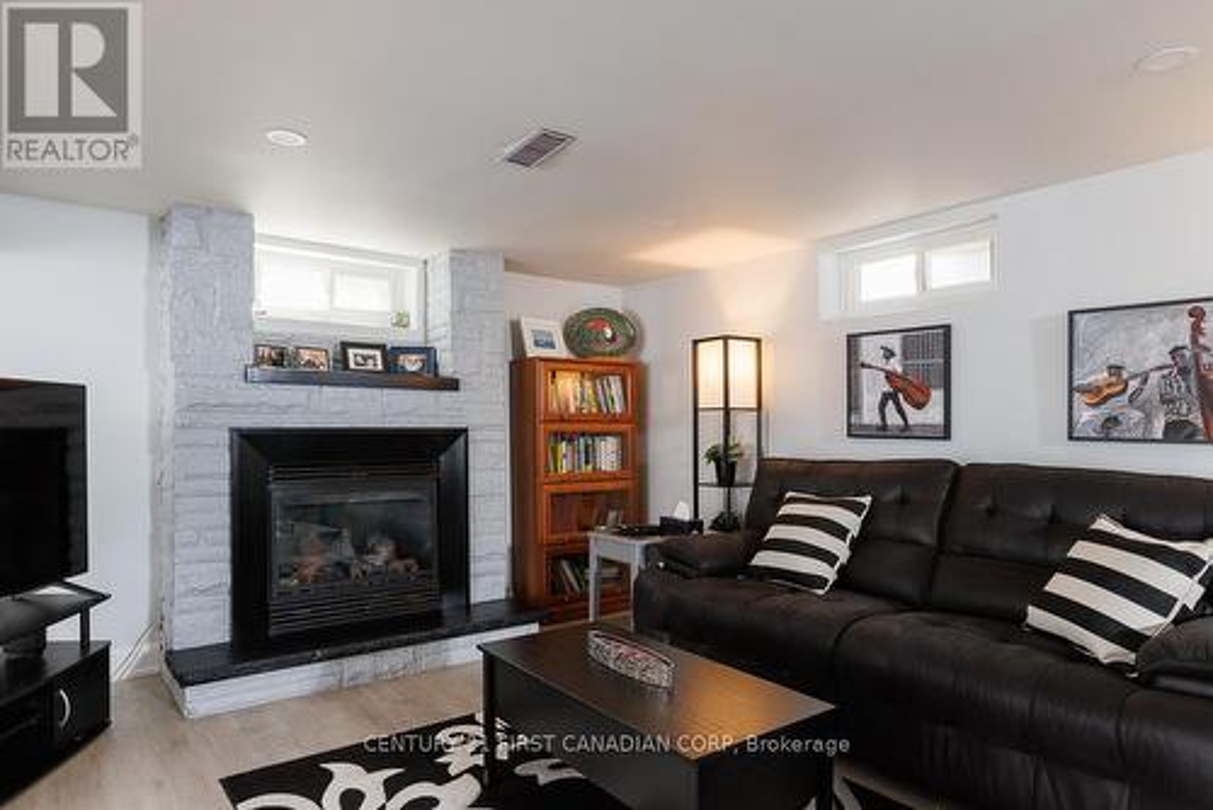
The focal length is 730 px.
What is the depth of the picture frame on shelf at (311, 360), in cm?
381.8
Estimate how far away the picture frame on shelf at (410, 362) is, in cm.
407.4
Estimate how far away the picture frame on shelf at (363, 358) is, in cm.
395.5
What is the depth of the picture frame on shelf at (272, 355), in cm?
368.8
